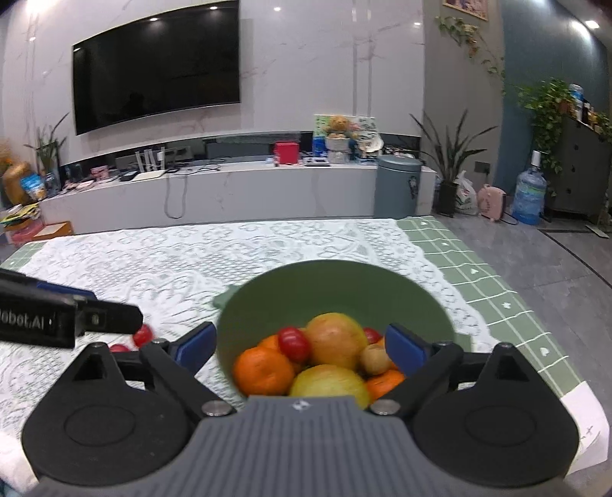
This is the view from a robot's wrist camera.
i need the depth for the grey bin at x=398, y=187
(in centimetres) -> 140.3
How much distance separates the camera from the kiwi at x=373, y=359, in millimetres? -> 216
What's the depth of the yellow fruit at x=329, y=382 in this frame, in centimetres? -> 19.0
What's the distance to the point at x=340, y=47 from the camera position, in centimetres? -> 141.8
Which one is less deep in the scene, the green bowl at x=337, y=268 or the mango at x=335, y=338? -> mango
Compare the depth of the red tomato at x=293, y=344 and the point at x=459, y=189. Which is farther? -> point at x=459, y=189
